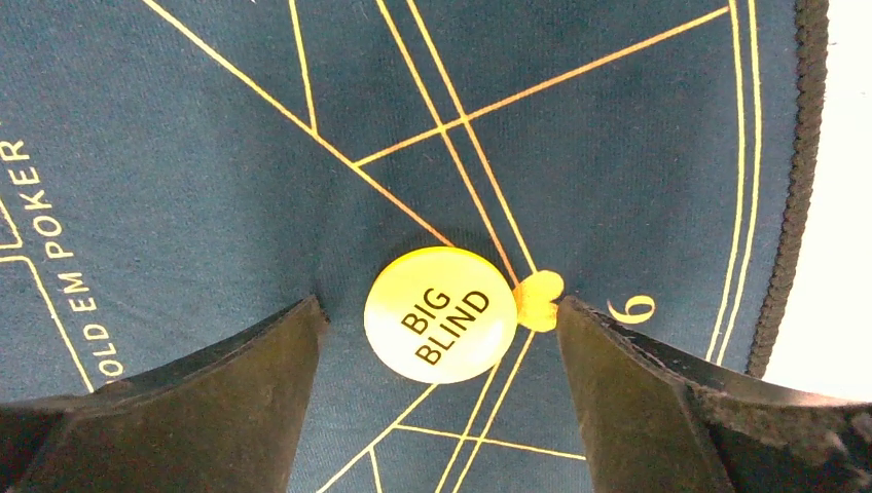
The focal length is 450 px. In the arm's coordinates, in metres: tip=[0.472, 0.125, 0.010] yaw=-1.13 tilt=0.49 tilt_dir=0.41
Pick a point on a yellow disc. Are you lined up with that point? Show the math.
Yellow disc: at (440, 310)
Going straight down, the gripper lands at: (437, 306)
Gap right in the image ~ 0.000 m
Gap up in the image ~ 0.001 m
Image right, in the arm's axes = (cos(yaw), sin(yaw)) = (cos(-1.13), sin(-1.13)) = (0.427, -0.904)
Image up, in the arm's axes = (-sin(yaw), cos(yaw)) = (0.904, 0.427)
Move = gap right * image right + gap up * image up = 0.000 * (0.427, -0.904) + 0.001 * (0.904, 0.427) = (0.001, 0.000) m
Goal = tip + move = (0.472, 0.125) + (0.001, 0.000) = (0.473, 0.125) m
Distance to move = sqrt(0.001**2 + 0.000**2) = 0.001 m
Lined up (within 0.02 m)? 0.001 < 0.02, so yes
